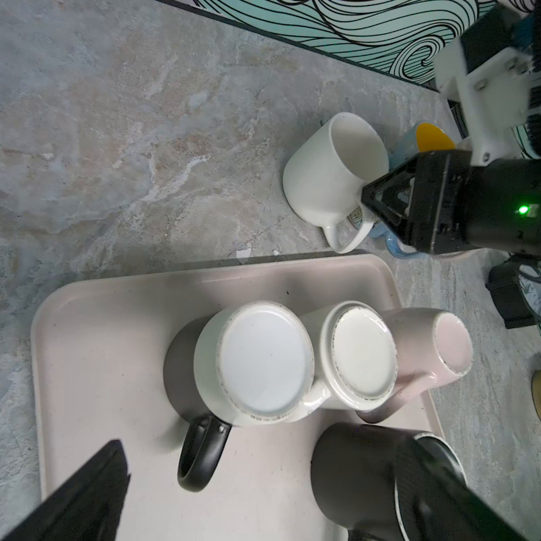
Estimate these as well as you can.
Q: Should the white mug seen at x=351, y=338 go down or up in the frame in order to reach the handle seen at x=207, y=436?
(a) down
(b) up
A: (a)
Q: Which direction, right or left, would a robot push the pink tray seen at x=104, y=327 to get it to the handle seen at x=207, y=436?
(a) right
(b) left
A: (a)
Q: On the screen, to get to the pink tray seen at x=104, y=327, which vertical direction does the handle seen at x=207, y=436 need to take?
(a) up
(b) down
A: (a)
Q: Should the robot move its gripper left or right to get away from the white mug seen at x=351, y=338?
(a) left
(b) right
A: (a)
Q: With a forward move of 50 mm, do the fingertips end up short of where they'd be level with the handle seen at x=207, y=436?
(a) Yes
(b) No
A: (a)
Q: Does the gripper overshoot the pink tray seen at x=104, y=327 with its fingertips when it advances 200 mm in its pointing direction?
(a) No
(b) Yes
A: (b)
